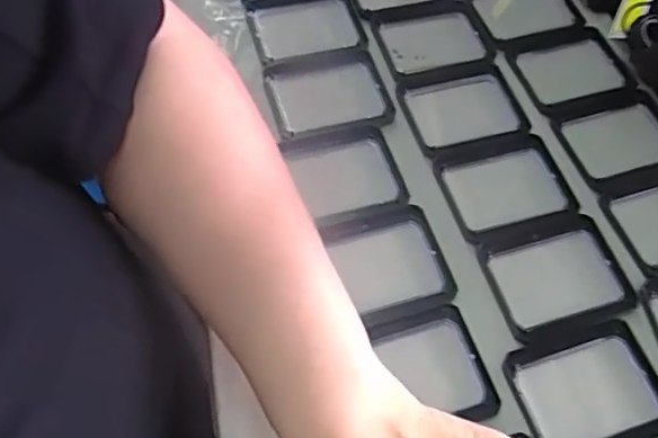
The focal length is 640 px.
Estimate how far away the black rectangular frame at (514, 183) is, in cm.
40.8
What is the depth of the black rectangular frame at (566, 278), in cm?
37.6
